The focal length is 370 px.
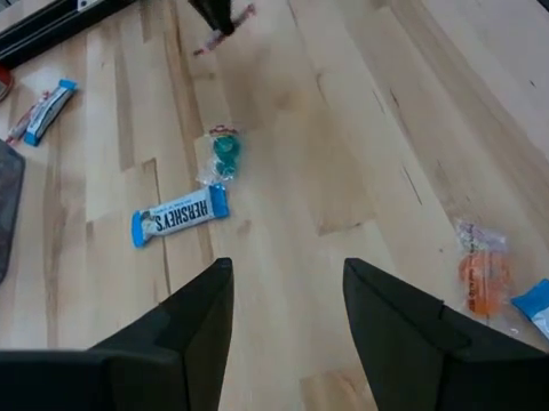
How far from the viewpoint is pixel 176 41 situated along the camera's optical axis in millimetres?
441

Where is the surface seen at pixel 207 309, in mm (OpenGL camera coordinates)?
(-13, -20, -72)

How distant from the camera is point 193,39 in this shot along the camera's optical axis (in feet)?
1.420

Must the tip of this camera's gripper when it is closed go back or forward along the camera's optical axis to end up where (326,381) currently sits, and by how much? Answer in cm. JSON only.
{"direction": "forward", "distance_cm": 13.5}

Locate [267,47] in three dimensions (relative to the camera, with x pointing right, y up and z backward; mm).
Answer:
(-8, 166, -390)

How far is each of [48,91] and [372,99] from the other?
42.4 cm

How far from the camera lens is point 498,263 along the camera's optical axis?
0.763 ft

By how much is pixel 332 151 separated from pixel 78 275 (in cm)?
26.3

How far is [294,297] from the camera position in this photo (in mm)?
274

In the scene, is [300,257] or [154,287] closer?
[300,257]

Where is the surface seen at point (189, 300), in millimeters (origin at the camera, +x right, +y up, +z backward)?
(-18, -20, -75)

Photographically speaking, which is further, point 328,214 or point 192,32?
point 192,32

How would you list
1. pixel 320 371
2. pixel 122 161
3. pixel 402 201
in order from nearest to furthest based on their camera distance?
pixel 320 371 < pixel 402 201 < pixel 122 161

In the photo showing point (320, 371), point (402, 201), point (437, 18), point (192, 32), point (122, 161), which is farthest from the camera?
point (192, 32)

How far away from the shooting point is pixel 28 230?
389 millimetres

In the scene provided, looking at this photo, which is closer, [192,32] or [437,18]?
[437,18]

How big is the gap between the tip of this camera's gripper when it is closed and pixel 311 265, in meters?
0.173

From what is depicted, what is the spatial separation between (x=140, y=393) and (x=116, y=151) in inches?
15.62

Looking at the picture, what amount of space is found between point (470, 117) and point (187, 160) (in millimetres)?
247

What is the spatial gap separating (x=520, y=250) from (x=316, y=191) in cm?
14.4

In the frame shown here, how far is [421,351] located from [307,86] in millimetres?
317

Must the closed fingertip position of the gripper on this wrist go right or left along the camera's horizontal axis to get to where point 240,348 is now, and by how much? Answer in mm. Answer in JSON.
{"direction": "left", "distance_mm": 29}

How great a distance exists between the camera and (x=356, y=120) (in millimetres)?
319

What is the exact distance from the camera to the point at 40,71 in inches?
20.13

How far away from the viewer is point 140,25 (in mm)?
479

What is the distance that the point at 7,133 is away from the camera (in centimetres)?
47.6

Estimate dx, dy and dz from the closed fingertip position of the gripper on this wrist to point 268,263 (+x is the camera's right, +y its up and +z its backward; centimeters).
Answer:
(-1.0, -2.5, -18.1)
